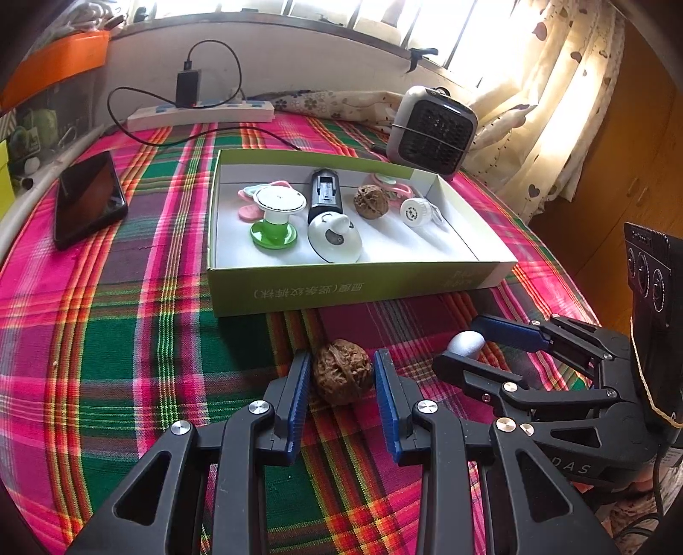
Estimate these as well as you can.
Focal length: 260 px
(1) is the white domed gadget near [335, 237] further away than 7 centimeters from cam
Answer yes or no.
Solution: yes
(2) What's the distance between the white round cap near [412, 210] and the walnut near [342, 370] (cm)? A rough figure will do.
Solution: About 17 centimeters.
(3) How far apart, point to point, are the white domed gadget near [335, 237] and the small grey heater near [431, 130] (cm)? A rough figure will do.
Solution: That's roughly 27 centimeters.
(4) Distance of the plaid cloth near [128, 342] relative to the power strip near [201, 114] (cm)? A rough figure will do.
Solution: Approximately 38 centimeters.
(5) Which of these is closer to the viewer: the plaid cloth near [128, 342] or the white-and-green spool near [278, 214]?
Solution: The plaid cloth, it seems.
